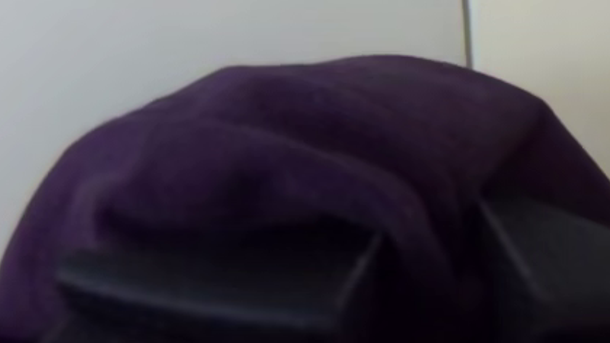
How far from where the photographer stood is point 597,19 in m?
0.655

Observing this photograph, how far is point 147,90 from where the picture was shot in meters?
0.443

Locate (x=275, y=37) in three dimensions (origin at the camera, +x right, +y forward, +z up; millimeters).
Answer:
(-31, 470, 127)

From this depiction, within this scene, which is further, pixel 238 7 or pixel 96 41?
pixel 238 7

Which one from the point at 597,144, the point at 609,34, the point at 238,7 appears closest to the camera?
the point at 238,7

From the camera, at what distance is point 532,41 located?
61.2 centimetres

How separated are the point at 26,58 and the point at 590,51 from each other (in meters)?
0.765

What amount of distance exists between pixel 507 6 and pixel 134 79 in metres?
0.453

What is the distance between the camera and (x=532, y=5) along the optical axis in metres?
0.583

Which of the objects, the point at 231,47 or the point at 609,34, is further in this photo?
the point at 609,34

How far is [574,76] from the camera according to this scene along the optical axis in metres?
0.685

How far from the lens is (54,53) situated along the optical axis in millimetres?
392

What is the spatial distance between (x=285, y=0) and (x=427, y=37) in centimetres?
18.2

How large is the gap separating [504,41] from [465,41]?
2.72 inches

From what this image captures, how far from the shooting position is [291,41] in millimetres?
478

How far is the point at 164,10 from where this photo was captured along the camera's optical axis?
1.367 ft

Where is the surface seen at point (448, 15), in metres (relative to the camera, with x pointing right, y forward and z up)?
(0.163, 0.539, 0.180)

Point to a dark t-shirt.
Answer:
(311, 131)
